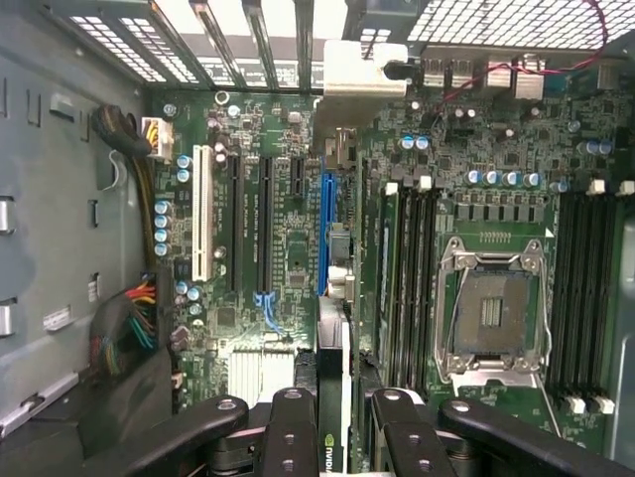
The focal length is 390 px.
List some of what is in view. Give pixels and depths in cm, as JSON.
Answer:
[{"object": "empty processor socket", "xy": [490, 314], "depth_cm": 27.0}, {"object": "gpu", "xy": [333, 392], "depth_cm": 12.7}]

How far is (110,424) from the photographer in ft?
0.565

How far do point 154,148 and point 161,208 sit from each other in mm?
39

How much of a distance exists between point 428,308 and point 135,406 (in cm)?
18.6

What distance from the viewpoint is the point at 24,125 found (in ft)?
0.494

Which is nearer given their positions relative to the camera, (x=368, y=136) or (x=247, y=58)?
(x=247, y=58)

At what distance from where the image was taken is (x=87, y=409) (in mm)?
162

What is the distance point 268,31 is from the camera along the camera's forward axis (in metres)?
0.173

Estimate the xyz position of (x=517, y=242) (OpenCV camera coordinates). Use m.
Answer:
(0.138, 0.000, 0.267)

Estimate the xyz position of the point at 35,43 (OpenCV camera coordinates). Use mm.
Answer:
(-113, -80, 155)

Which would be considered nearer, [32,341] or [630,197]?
[32,341]

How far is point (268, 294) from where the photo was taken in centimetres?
25.8

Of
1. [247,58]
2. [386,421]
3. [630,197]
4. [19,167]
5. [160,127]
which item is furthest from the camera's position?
[630,197]

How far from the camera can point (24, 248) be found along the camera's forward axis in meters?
0.152

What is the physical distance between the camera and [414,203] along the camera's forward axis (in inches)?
10.22

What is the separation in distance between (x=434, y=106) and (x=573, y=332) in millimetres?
185

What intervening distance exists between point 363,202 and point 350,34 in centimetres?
11.3

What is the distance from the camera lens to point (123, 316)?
0.206 meters
